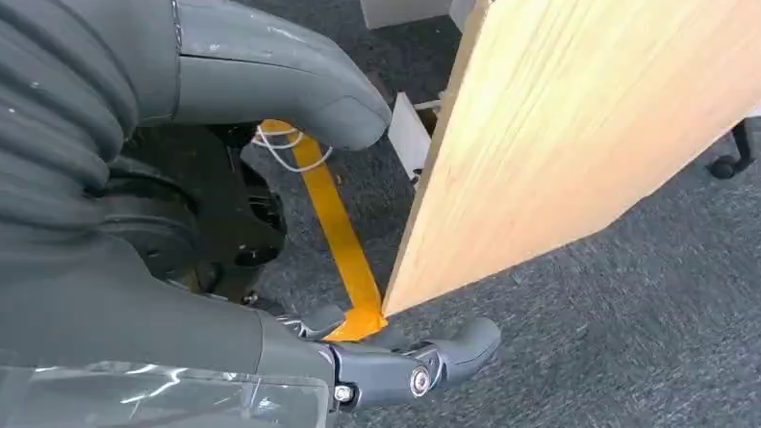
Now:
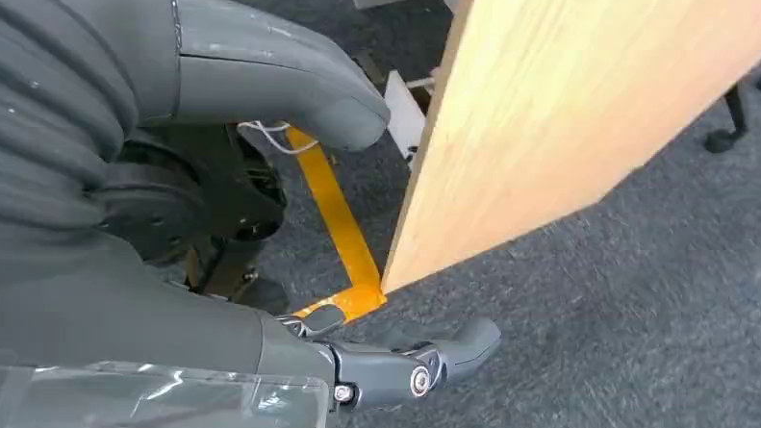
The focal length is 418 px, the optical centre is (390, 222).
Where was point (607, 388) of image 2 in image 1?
[611, 422]
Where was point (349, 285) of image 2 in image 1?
[350, 306]
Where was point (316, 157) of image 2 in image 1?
[321, 176]
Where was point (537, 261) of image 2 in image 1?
[541, 287]
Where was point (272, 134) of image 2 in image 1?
[279, 151]
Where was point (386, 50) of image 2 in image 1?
[395, 70]
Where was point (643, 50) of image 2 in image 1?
[651, 85]
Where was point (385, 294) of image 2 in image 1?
[386, 317]
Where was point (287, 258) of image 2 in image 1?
[288, 278]
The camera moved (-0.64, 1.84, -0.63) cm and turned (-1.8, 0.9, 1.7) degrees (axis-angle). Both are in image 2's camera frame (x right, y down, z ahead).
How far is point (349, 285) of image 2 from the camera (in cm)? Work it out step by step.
In image 1: (350, 306)
Lens distortion: small
Corrected for the turn = (350, 306) rotated by (1.8, -0.9, -1.7) degrees = (346, 294)
Shift in y = 294 - 285 = 9 px, too small to triangulate
Estimated depth ≈ 79.7 cm
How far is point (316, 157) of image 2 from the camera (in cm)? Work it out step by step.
In image 1: (321, 176)
Lens distortion: small
Corrected for the turn = (321, 176) rotated by (1.8, -0.9, -1.7) degrees = (312, 165)
Shift in y = 165 - 157 = 8 px, too small to triangulate
Estimated depth ≈ 92.9 cm
